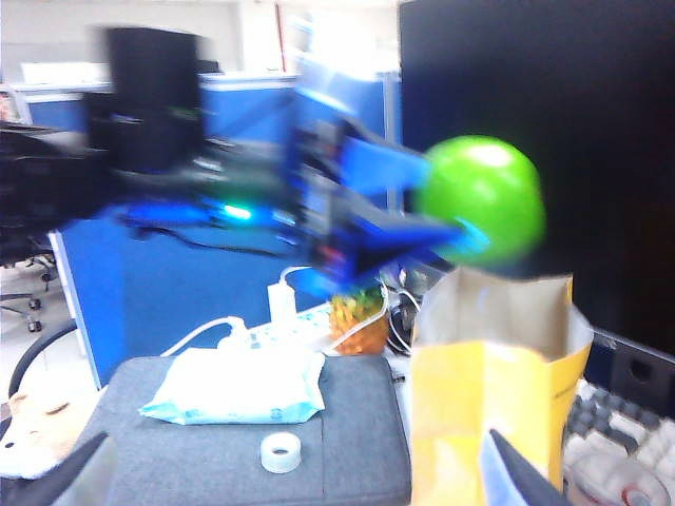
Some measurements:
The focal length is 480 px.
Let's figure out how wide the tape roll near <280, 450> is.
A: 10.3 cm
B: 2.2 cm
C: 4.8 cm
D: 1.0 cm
C

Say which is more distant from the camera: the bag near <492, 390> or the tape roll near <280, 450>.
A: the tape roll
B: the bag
A

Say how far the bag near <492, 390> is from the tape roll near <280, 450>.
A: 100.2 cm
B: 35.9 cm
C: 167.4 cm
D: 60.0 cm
B

